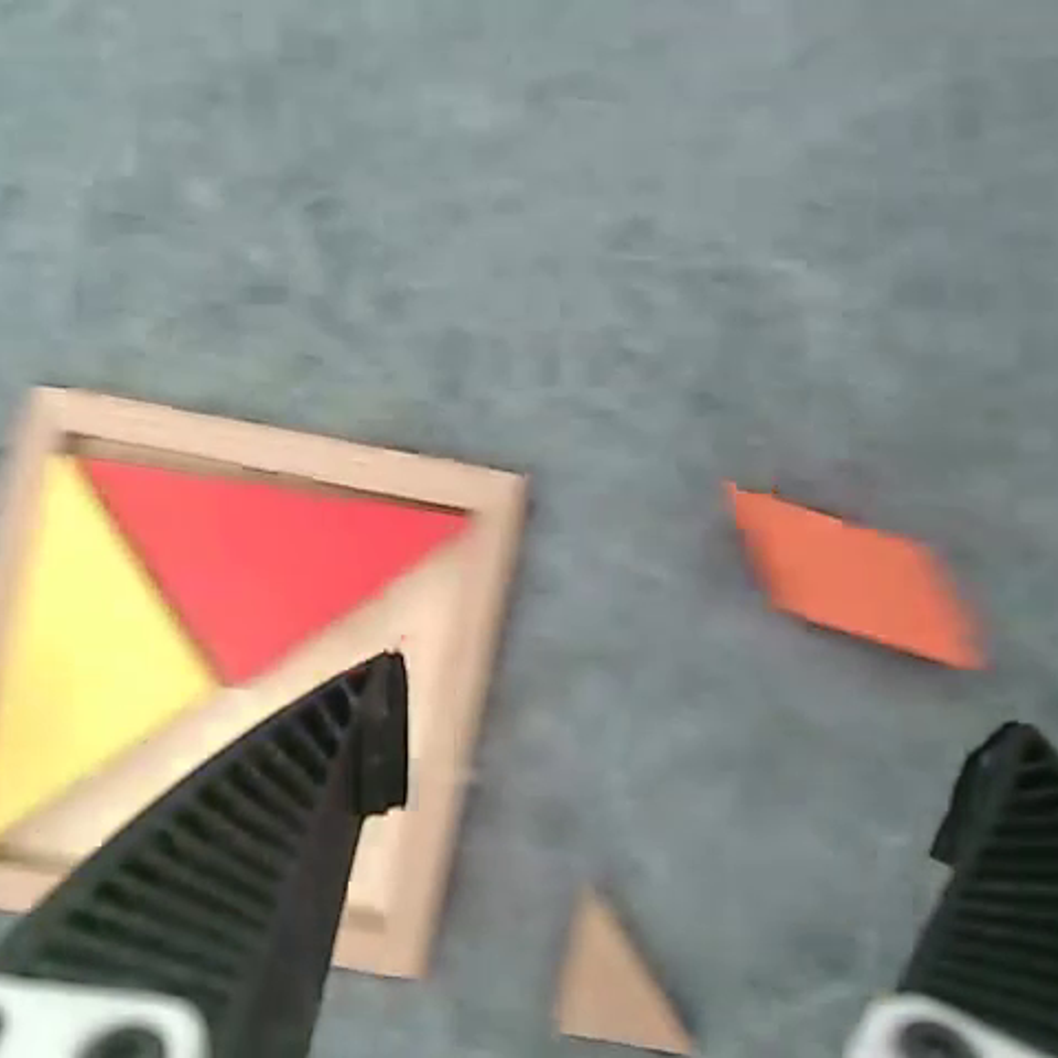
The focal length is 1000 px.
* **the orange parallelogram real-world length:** 2.5 inches
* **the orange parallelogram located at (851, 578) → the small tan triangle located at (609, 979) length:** 4.5 inches
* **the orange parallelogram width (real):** 1.1 inches
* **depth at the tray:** 9.7 inches
